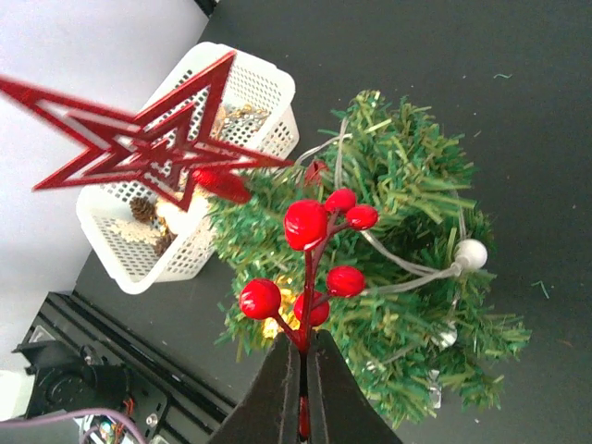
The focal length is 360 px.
Which would take less wrapping paper to cover completely, the round white bulb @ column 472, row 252 or the pine cone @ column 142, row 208? The round white bulb.
With only rightward moves allowed in the camera's view, which of the round white bulb or the pine cone should be moved to close the gap between them? The pine cone.
Does the pine cone need a smaller clear spot on the shelf than the round white bulb before the robot sets it down? No.
Is it true that the round white bulb is closer to the camera than the pine cone? Yes.
Sweeping your eyes across from the right edge, would the pine cone be seen after or before the midpoint? After.
